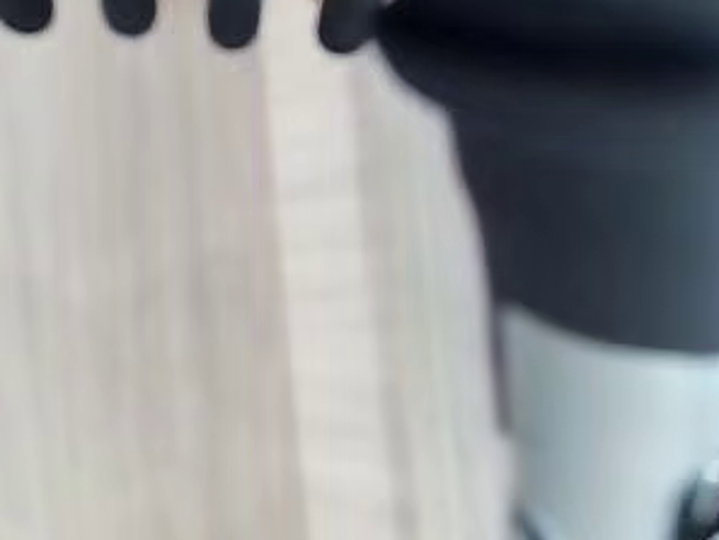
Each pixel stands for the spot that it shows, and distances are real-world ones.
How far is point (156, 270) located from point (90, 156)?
11.6cm

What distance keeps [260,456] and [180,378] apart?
12.9cm

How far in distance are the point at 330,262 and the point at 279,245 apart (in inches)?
2.58

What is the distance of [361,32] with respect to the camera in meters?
0.131

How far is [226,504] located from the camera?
694 millimetres

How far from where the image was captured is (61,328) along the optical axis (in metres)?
0.561

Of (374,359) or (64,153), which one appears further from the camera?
(374,359)

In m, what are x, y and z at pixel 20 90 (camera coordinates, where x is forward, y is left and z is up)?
(0.526, 0.265, 0.139)

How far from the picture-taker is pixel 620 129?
0.150 feet

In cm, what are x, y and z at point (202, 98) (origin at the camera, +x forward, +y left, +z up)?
(66.4, 14.8, 16.3)

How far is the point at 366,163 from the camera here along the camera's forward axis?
66.8 cm

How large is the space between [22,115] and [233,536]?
42.7cm

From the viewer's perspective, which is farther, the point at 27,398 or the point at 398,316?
the point at 398,316

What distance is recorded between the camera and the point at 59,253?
0.557m

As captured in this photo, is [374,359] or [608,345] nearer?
[608,345]

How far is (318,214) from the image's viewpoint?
2.321ft

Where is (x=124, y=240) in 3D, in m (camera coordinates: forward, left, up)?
(0.601, 0.200, 0.024)

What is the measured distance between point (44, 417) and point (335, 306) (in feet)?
0.923

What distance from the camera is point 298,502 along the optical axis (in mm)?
771

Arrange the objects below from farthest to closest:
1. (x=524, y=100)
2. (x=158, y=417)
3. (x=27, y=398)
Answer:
(x=158, y=417), (x=27, y=398), (x=524, y=100)

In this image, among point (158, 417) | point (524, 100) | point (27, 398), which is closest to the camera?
point (524, 100)

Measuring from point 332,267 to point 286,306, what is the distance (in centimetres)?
7.4

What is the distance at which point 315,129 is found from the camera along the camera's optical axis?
0.696m
